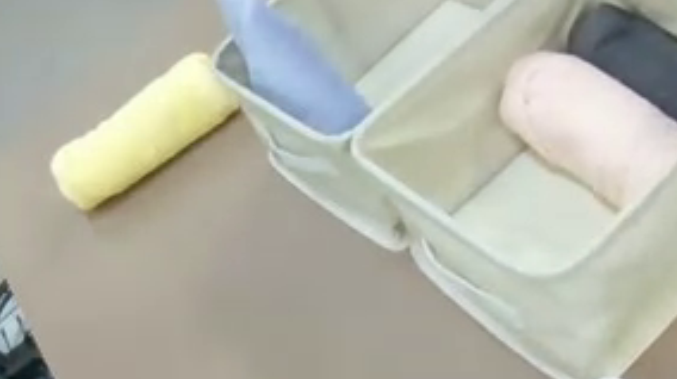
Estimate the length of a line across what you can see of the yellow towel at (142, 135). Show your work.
Real size ≈ 7.7 cm
Edge pixels: (122, 108), (163, 164)
Apparent size = sqrt((163 - 122)^2 + (164 - 108)^2) = 69 px
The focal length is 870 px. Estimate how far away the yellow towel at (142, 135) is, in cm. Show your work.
Distance = focal length * real size / apparent size = 870 * 7.7 / 69 = 97.1 cm
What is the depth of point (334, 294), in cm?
74.3
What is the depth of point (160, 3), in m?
3.016
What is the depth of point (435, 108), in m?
0.662
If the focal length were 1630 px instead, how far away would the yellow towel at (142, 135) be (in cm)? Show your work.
Distance = focal length * real size / apparent size = 1630 * 7.7 / 69 = 181.9 cm
